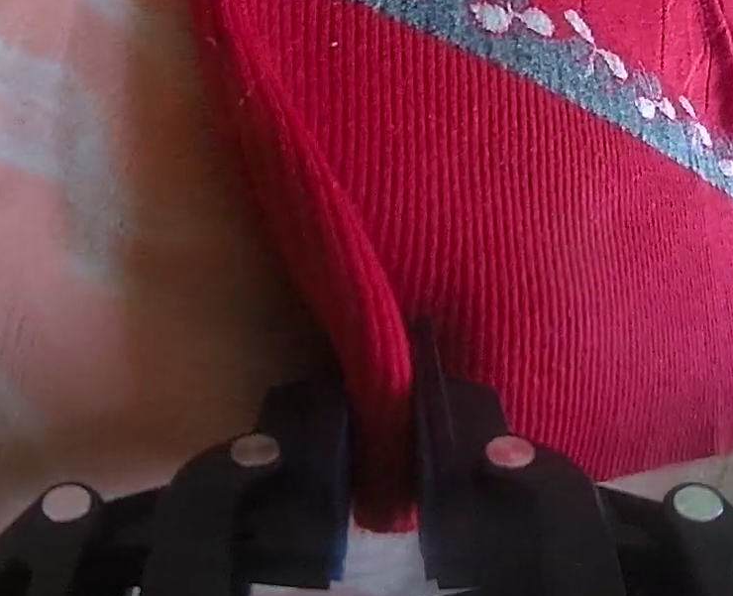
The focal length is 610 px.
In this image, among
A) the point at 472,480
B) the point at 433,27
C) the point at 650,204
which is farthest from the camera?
the point at 650,204

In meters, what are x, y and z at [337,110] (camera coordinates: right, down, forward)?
(-0.006, -0.037, 0.117)

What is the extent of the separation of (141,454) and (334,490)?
0.119 ft

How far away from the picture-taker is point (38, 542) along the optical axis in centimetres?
6.5

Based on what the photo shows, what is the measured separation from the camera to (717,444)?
19.4 cm

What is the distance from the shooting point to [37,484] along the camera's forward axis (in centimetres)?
8.6

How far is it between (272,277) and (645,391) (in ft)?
0.400

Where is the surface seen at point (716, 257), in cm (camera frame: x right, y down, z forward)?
(13.5, -1.1, 20.8)

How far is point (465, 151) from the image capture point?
0.444 feet

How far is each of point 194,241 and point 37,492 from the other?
0.052 metres

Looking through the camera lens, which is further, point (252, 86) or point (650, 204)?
point (650, 204)

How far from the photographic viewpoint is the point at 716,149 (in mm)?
221

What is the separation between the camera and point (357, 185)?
0.119m

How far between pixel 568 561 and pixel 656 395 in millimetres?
127

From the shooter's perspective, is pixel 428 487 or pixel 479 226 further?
pixel 479 226

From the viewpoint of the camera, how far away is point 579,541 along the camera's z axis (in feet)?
0.220

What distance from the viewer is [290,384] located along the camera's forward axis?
0.334 ft

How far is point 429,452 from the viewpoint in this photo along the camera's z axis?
0.284 feet

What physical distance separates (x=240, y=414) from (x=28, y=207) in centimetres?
5.0

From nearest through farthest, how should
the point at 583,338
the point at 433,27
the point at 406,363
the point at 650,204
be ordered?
the point at 406,363 → the point at 433,27 → the point at 583,338 → the point at 650,204

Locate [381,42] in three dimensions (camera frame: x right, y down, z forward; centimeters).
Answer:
(0.3, -5.5, 12.3)

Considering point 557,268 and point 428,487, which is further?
point 557,268
